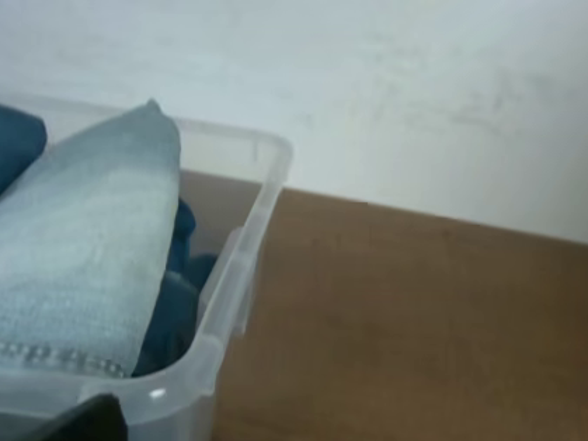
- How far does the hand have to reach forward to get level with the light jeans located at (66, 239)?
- 136mm
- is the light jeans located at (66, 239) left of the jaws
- yes
